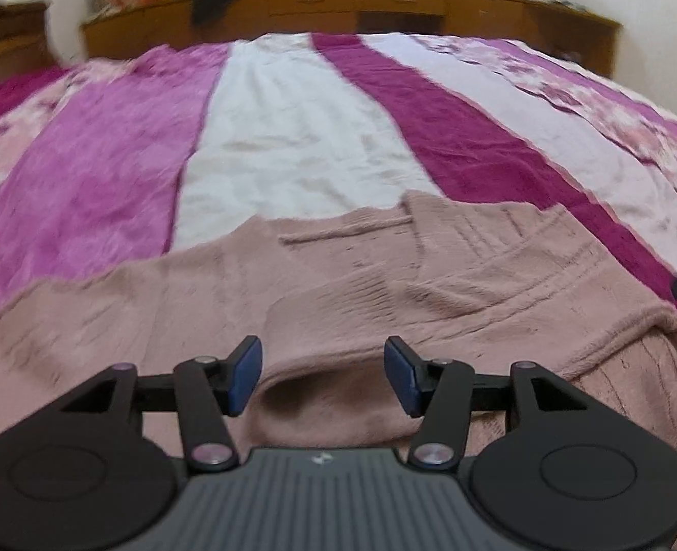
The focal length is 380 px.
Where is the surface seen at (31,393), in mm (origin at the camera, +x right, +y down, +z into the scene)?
(-204, 85, 184)

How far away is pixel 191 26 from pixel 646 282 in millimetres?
2346

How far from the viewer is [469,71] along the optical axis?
0.784m

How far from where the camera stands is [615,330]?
0.689 feet

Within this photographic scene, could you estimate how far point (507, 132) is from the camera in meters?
0.500

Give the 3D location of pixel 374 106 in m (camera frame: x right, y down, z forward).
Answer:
(0.060, -0.272, 0.570)

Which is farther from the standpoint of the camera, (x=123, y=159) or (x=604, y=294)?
(x=123, y=159)

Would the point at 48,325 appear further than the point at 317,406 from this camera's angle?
Yes

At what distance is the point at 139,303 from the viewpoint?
263mm

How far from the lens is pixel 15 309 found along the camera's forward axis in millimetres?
223

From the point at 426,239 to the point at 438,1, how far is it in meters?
2.388

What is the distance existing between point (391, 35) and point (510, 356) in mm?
1347

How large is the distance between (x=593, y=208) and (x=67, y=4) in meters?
2.560

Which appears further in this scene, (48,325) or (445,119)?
(445,119)

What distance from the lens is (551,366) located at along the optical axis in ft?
0.660

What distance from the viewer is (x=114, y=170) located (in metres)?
0.438

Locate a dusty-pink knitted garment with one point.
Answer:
[369, 284]

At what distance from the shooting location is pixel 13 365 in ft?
0.647
